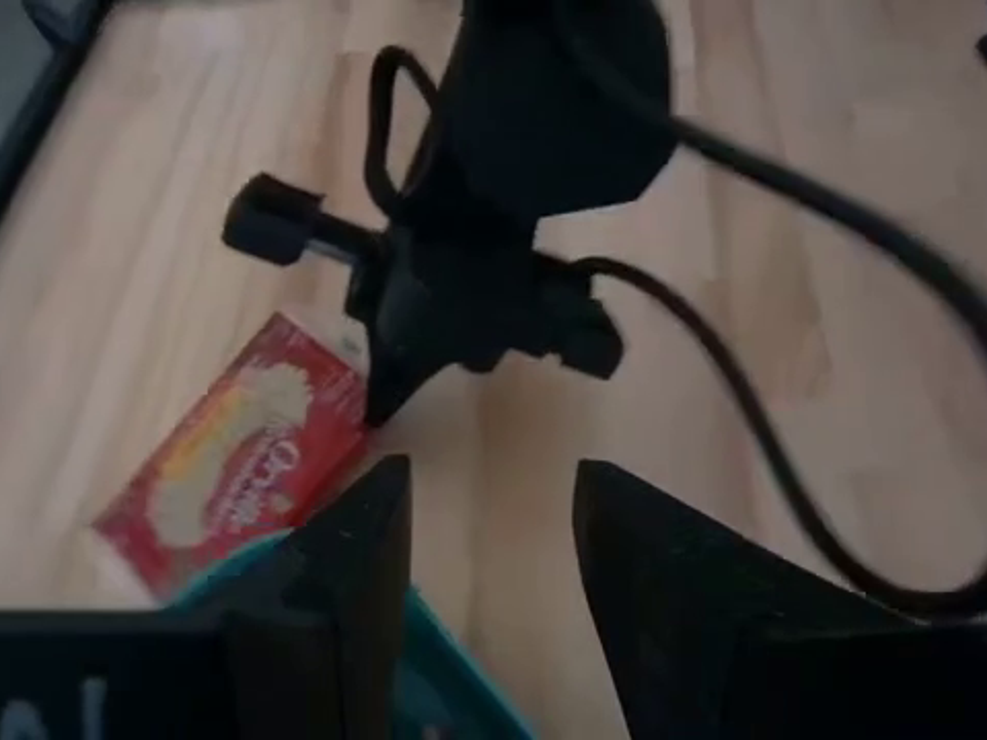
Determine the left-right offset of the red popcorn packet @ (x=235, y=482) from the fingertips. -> 12.0cm left
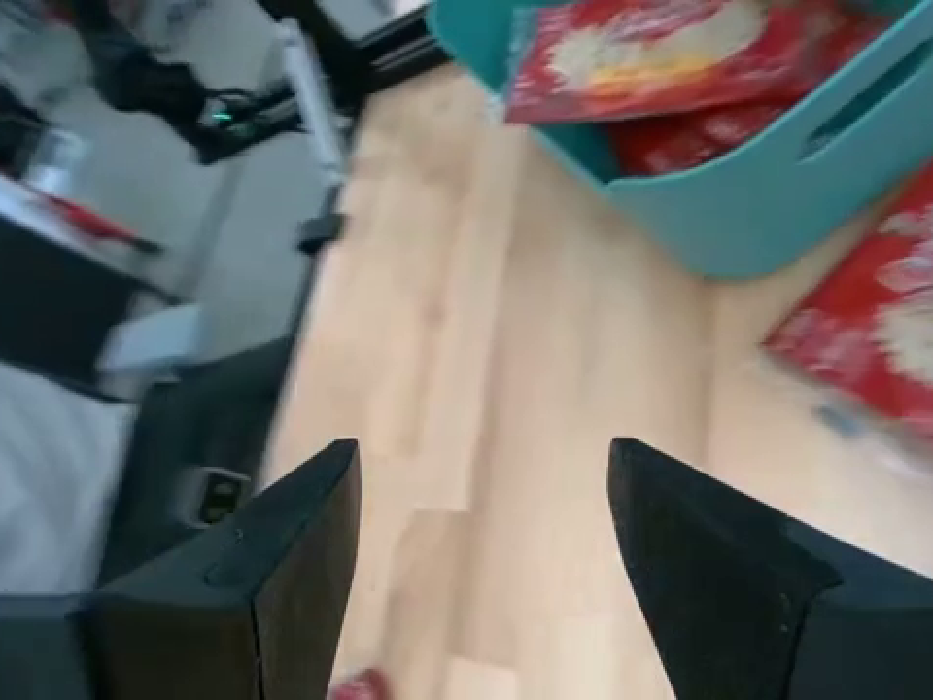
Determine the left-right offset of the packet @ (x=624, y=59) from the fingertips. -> 9.8cm right
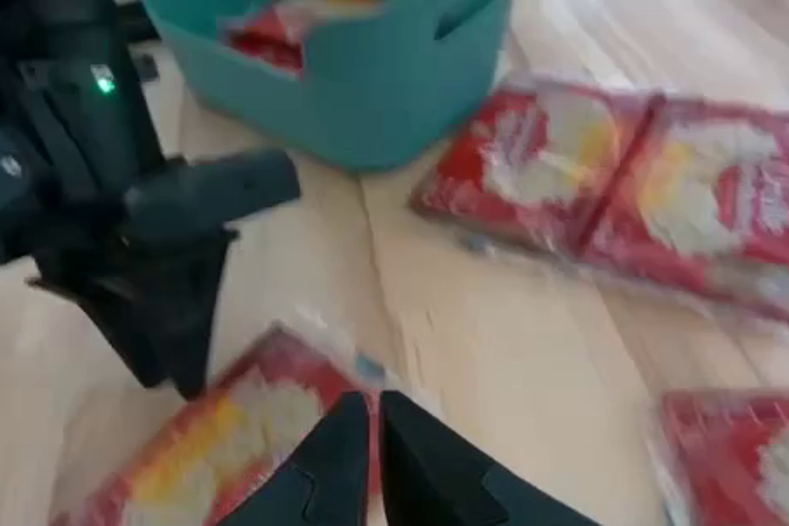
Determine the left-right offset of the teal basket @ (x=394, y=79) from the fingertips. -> 3.0cm right
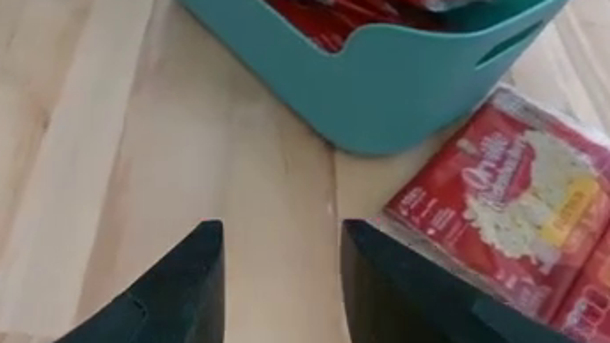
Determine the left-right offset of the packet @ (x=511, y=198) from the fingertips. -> 15.7cm right
